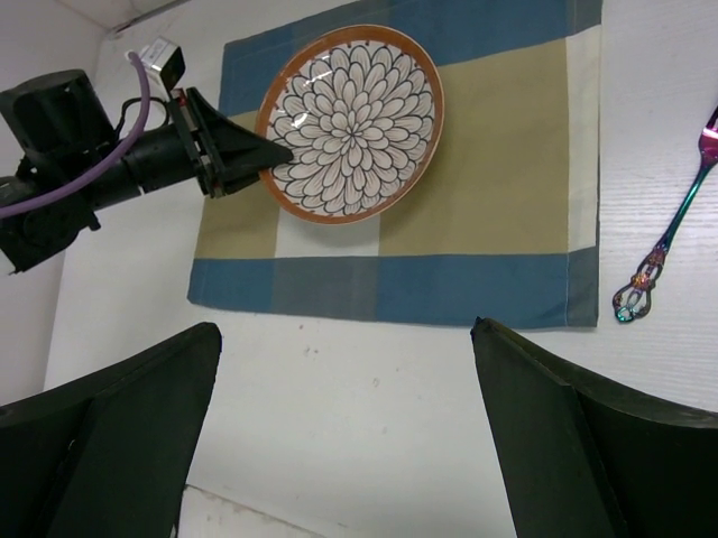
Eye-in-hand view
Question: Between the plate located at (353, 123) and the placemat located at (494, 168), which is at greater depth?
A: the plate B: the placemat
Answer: A

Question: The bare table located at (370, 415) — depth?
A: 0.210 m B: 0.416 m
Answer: B

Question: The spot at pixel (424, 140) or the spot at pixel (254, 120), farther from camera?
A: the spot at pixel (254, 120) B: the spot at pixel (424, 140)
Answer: A

